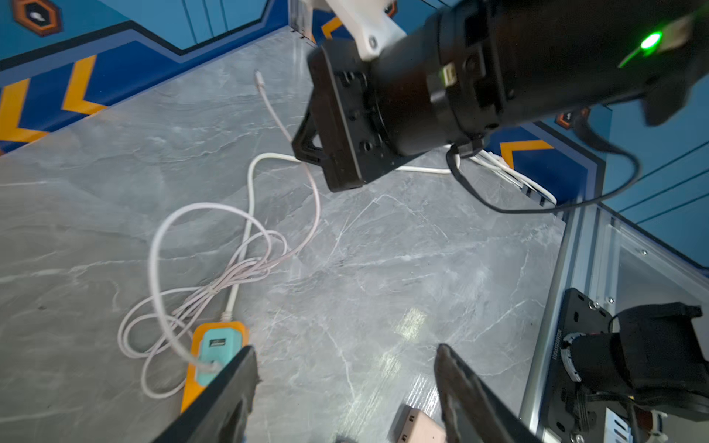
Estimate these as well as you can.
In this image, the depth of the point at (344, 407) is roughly 26.9 centimeters.
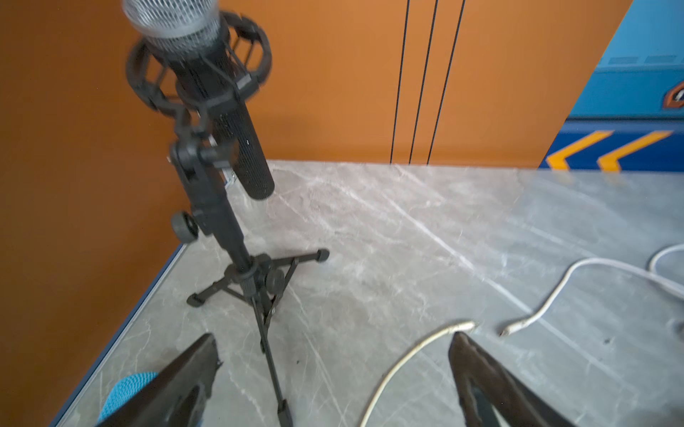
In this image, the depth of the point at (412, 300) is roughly 27.2 centimeters.
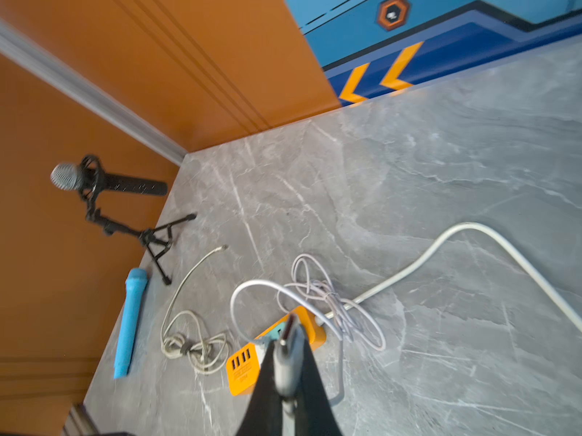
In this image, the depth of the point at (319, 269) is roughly 38.8 centimeters.
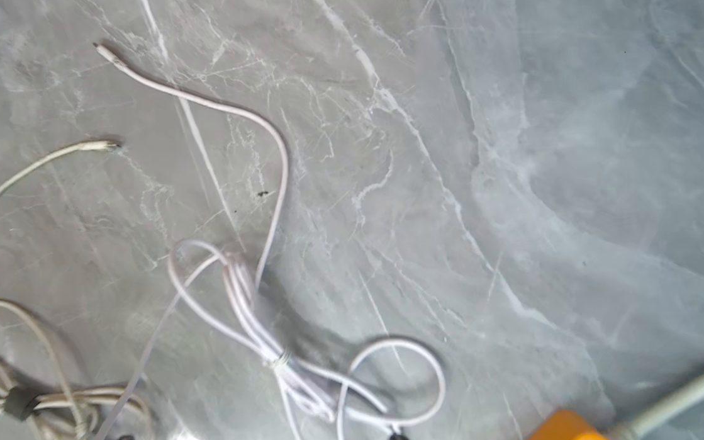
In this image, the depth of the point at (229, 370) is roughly 28.6 centimeters.
